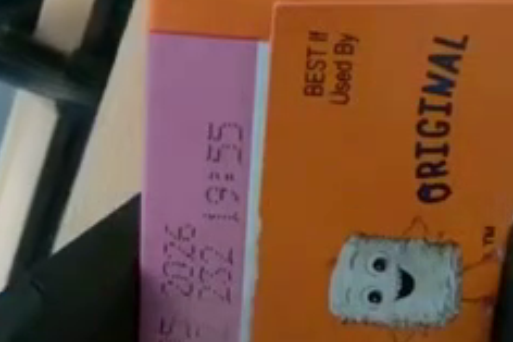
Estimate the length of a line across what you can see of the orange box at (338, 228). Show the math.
Physical size ≈ 3.9 cm
Edge pixels: (142, 218), (506, 237)
Size in the image = √((506 - 142)² + (237 - 218)²) = 364 px
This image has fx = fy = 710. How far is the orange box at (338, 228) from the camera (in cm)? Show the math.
Depth = focal length × physical size / size in the image = 710 × 3.9 / 364 = 7.6 cm
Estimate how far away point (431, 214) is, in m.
0.073
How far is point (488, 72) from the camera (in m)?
0.069
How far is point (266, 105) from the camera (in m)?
0.071
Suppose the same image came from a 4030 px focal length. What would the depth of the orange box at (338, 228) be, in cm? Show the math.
Depth = focal length × physical size / size in the image = 4030 × 3.9 / 364 = 43.2 cm
